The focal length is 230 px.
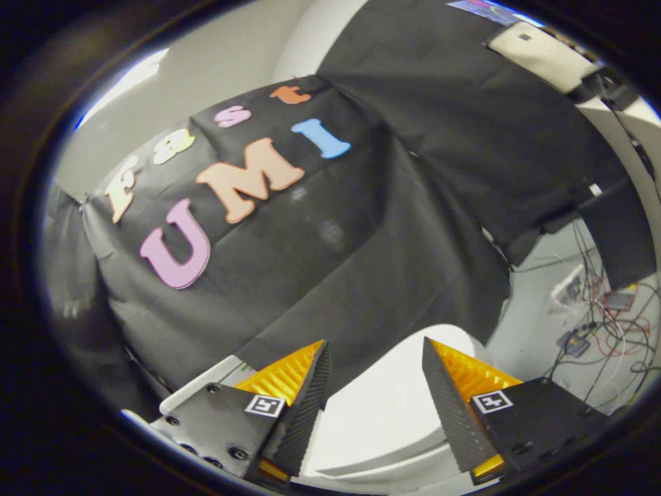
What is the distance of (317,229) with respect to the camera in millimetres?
824

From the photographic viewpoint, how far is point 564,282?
1.507 feet

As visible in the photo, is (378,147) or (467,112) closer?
(467,112)

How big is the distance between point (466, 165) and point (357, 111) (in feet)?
2.141

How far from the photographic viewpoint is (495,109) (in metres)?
0.553

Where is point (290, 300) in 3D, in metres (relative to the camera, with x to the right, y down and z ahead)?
(-0.142, 0.198, 0.741)

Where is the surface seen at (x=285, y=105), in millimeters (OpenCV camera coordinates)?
(-284, -839, 928)

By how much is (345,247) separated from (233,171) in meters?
0.577

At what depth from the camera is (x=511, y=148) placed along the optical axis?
2.033 ft

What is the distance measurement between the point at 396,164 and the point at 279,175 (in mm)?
547

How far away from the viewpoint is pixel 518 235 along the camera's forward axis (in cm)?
84.3

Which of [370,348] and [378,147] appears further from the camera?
[378,147]

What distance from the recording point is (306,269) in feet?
2.554

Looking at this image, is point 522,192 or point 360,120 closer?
point 522,192

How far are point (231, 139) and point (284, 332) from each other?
92.8cm

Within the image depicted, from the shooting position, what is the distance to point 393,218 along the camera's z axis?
2.967 ft

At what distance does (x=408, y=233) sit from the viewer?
0.891 m
